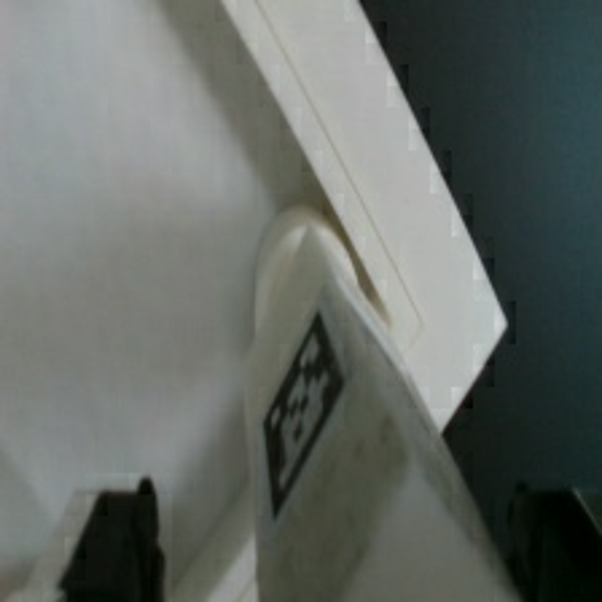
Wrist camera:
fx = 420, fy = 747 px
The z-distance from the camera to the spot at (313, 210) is 0.15 meters.
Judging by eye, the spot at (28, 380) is 0.15 meters from the camera.
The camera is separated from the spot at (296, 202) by 0.15 meters.
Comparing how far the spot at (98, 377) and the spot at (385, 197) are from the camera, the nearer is the spot at (385, 197).
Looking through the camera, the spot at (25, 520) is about 0.16 meters away.
